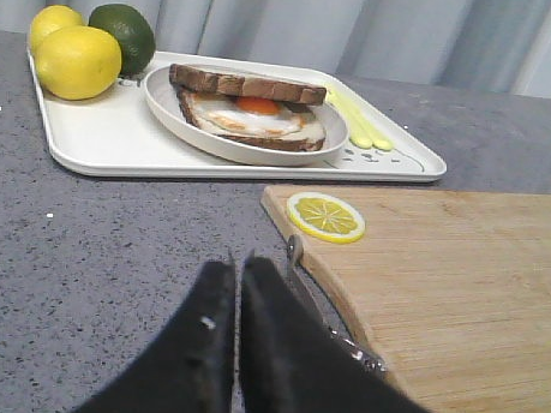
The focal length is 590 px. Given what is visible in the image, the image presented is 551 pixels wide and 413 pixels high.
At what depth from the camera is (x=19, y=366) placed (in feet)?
0.887

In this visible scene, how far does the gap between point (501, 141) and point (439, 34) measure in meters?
0.229

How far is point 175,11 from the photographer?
0.698 metres

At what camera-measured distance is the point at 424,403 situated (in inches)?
11.98

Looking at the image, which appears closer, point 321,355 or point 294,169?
point 321,355

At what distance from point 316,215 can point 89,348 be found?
19.0cm

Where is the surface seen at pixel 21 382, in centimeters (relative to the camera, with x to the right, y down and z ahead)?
(-11.4, 7.8, 26.4)

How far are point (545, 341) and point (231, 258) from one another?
197mm

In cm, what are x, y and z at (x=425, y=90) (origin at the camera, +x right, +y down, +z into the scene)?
(21.4, -16.6, 85.0)

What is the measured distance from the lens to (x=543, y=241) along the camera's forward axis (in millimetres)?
490

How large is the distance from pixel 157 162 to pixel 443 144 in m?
0.353

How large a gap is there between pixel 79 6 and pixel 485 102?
0.579m

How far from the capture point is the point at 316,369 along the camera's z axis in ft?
0.262

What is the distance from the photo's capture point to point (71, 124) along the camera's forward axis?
47.7 centimetres

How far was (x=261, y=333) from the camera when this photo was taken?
95 mm

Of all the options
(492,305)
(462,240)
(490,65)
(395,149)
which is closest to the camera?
(492,305)

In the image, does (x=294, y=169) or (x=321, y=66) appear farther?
(x=321, y=66)

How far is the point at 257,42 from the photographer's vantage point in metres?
0.798

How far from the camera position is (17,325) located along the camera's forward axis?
0.948ft

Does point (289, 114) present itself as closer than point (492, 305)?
No

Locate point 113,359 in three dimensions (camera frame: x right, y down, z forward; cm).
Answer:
(-7.9, 7.4, 28.9)

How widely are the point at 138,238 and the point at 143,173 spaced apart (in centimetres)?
7.2

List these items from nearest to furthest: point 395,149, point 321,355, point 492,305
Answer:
point 321,355, point 492,305, point 395,149
